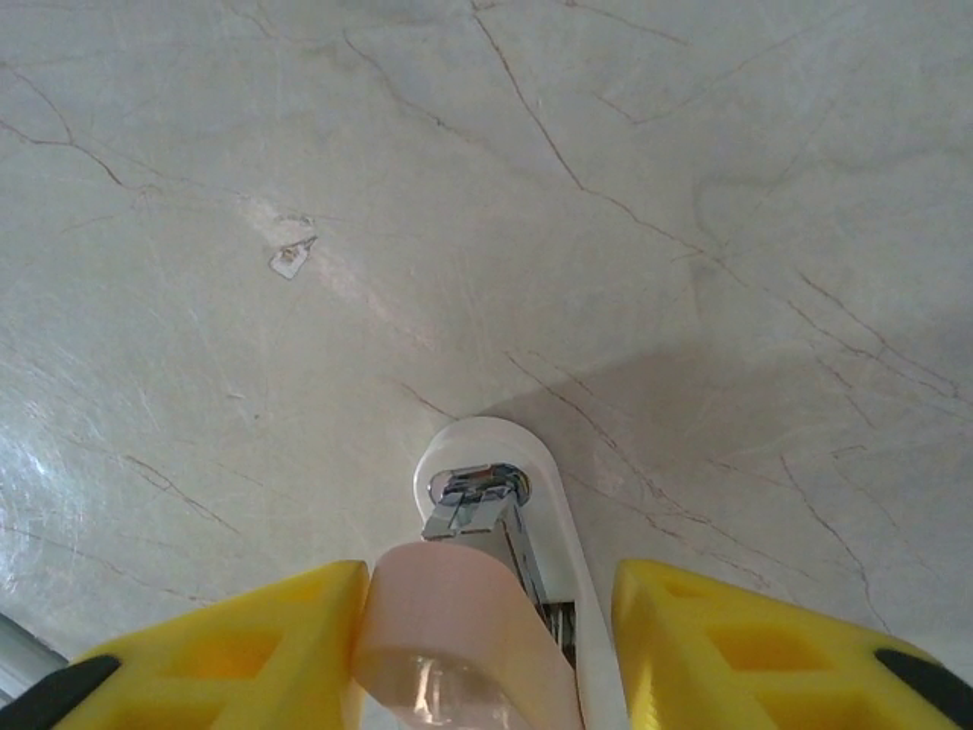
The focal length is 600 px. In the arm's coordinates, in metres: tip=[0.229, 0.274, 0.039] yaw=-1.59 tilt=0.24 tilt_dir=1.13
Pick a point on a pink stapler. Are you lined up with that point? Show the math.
Pink stapler: pixel (479, 609)
Going straight down, the gripper lands at: (489, 592)
Offset right in the picture ≈ 0.001 m
Offset up in the picture ≈ 0.007 m, after correcting for the viewing angle (in raw pixels, the point is below the landing spot)
Picture right, in the arm's axes = (cos(yaw), sin(yaw)) = (cos(-1.59), sin(-1.59)) = (-0.019, -1.000)
Picture up, in the arm's axes = (-sin(yaw), cos(yaw)) = (1.000, -0.019)
Move = offset right × picture right + offset up × picture up = 0.001 × (-0.019, -1.000) + 0.007 × (1.000, -0.019) = (0.007, -0.001) m
Goal = tip + move = (0.229, 0.274) + (0.007, -0.001) = (0.236, 0.273) m
Length of the move = √(0.007² + (-0.001)²) = 0.007 m
Lined up (within 0.02 m)? 0.007 < 0.02, so yes
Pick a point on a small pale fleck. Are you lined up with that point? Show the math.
Small pale fleck: pixel (292, 259)
Going straight down, the gripper lands at: (489, 592)
Offset right in the picture ≈ -0.043 m
Offset up in the picture ≈ 0.046 m
Picture right, in the arm's axes = (cos(yaw), sin(yaw)) = (cos(-1.59), sin(-1.59)) = (-0.019, -1.000)
Picture up, in the arm's axes = (-sin(yaw), cos(yaw)) = (1.000, -0.019)
Move = offset right × picture right + offset up × picture up = -0.043 × (-0.019, -1.000) + 0.046 × (1.000, -0.019) = (0.047, 0.042) m
Goal = tip + move = (0.229, 0.274) + (0.047, 0.042) = (0.276, 0.316) m
Length of the move = √(0.047² + 0.042²) = 0.063 m
Lined up (within 0.02 m)? 0.063 ≥ 0.02, so no
